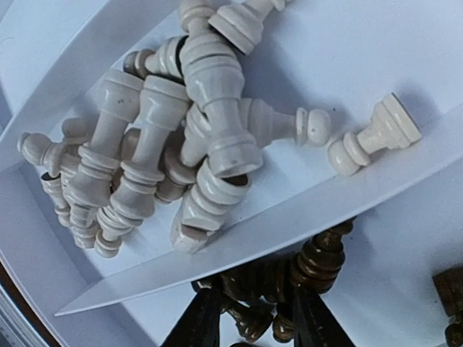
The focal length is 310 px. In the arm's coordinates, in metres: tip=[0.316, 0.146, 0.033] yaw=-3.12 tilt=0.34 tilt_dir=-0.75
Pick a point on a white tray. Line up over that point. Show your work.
White tray: at (415, 13)
Where the gripper would land: (259, 297)
Error right in the image ≈ 0.048 m
Error up in the image ≈ 0.094 m
Image right, in the arm's axes = (cos(yaw), sin(yaw)) = (cos(-3.12), sin(-3.12)) = (-1.000, -0.022)
Image up, in the arm's axes = (-sin(yaw), cos(yaw)) = (0.022, -1.000)
Move = error right × image right + error up × image up = 0.048 × (-1.000, -0.022) + 0.094 × (0.022, -1.000) = (-0.046, -0.095) m
New position = tip + move = (0.316, 0.146) + (-0.046, -0.095) = (0.270, 0.051) m
Length of the move = √((-0.046)² + (-0.095)²) = 0.106 m
Lined up to begin with (within 0.02 m)? 0.106 ≥ 0.02, so no
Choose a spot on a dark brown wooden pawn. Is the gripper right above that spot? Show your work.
Dark brown wooden pawn: at (459, 286)
Where the gripper would land: (259, 297)
Error right in the image ≈ 0.071 m
Error up in the image ≈ 0.004 m
Image right, in the arm's axes = (cos(yaw), sin(yaw)) = (cos(-3.12), sin(-3.12)) = (-1.000, -0.022)
Image up, in the arm's axes = (-sin(yaw), cos(yaw)) = (0.022, -1.000)
Move = error right × image right + error up × image up = 0.071 × (-1.000, -0.022) + 0.004 × (0.022, -1.000) = (-0.071, -0.006) m
New position = tip + move = (0.316, 0.146) + (-0.071, -0.006) = (0.245, 0.140) m
Length of the move = √((-0.071)² + (-0.006)²) = 0.071 m
Lined up (within 0.02 m)? 0.071 ≥ 0.02, so no
